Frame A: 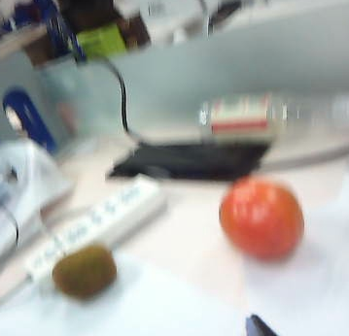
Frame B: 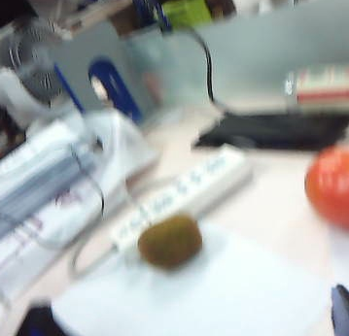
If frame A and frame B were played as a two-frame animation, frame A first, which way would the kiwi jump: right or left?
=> Right
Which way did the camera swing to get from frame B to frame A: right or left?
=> Right
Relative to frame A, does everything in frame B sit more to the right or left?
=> Right
